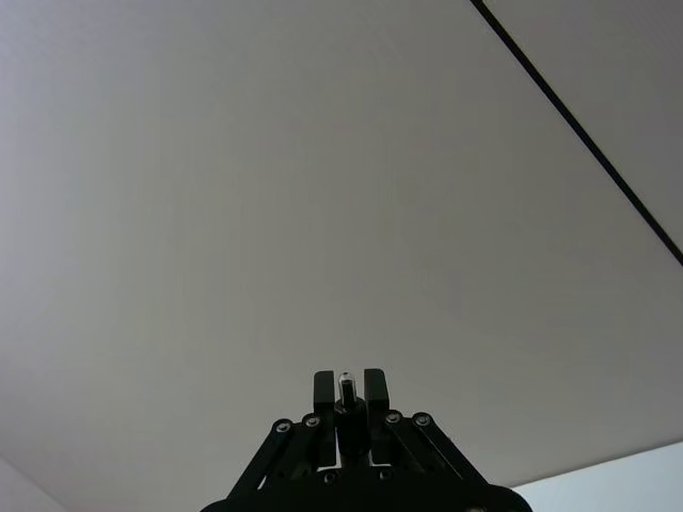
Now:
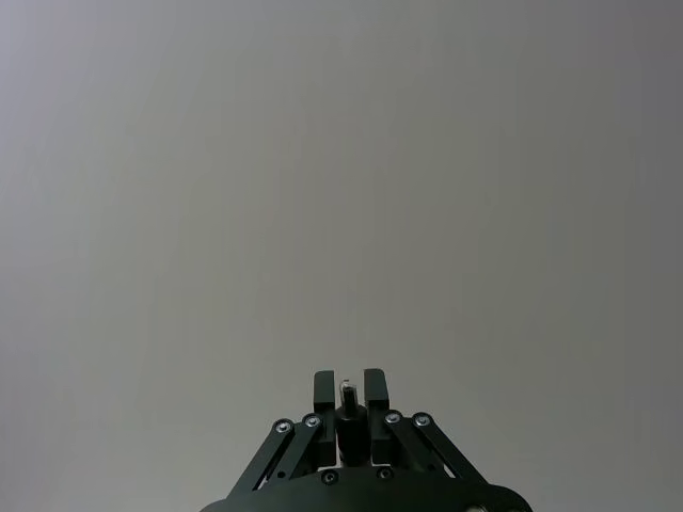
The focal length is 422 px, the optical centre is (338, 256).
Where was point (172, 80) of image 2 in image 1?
[132, 190]
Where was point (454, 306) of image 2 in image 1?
[404, 268]
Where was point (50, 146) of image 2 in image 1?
[70, 272]
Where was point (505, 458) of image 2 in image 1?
[499, 365]
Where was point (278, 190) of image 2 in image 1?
[241, 237]
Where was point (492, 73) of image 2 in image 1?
[345, 93]
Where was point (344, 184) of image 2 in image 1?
[284, 213]
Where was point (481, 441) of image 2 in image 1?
[476, 360]
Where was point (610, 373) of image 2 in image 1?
[540, 270]
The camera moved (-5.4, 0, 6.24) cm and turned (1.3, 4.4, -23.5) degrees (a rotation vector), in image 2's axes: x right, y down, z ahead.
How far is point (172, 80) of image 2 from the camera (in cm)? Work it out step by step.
Same point in image 1: (132, 190)
Lens distortion: small
Without the rotation = (132, 190) rotated by (-1.3, -4.4, 23.5) degrees = (136, 111)
Parallax in x = 136 - 172 = -36 px
Pixels from centre = 136 - 338 = -202 px
Depth = (focal length * move right - pixels from centre * move ahead) / parallax = (422 * (-5.4) - (-202) * 6.24) / (-36) = (-2278.8 - (-1260.48)) / (-36) = -1018.32 / (-36) = 28.3 cm
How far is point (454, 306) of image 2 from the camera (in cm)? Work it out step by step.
Same point in image 1: (404, 268)
Lens distortion: small
Without the rotation = (404, 268) rotated by (-1.3, -4.4, 23.5) degrees = (360, 296)
Parallax in x = 360 - 454 = -94 px
Pixels from centre = 360 - 338 = 22 px
Depth = (focal length * move right - pixels from centre * move ahead) / parallax = (422 * (-5.4) - 22 * 6.24) / (-94) = (-2278.8 - 137.28) / (-94) = -2416.08 / (-94) = 25.7 cm
